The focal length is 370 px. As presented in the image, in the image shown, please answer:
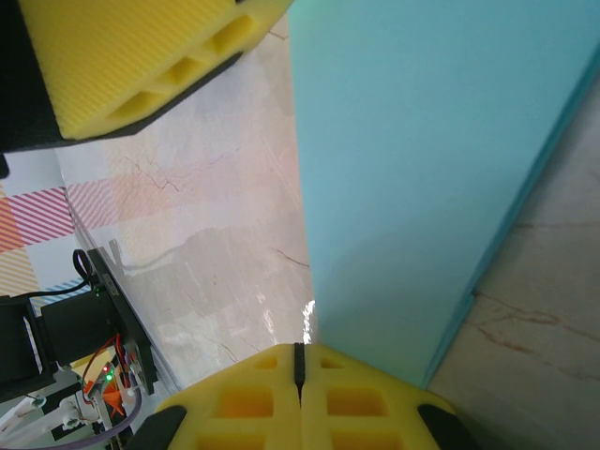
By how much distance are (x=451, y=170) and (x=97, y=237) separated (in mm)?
430

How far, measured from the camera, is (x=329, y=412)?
64 mm

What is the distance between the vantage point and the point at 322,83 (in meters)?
0.065

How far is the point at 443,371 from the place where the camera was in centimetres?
6.3

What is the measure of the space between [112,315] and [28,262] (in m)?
0.354

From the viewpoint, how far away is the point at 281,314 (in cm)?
10.5

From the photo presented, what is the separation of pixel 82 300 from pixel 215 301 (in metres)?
0.282

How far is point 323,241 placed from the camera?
0.077m

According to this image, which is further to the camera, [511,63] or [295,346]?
[295,346]

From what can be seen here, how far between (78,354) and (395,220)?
1.255 ft

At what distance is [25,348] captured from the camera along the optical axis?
1.040ft

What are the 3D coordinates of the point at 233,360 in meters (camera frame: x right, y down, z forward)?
(-0.025, 0.054, 0.149)

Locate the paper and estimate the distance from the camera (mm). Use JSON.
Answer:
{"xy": [422, 178], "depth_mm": 54}

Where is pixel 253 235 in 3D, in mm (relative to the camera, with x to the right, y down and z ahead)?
(-12, 3, 105)

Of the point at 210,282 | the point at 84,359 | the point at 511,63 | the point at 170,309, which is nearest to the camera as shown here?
the point at 511,63

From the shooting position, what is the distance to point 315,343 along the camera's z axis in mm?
94

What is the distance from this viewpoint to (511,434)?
5.6 cm

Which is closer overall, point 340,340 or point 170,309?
point 340,340
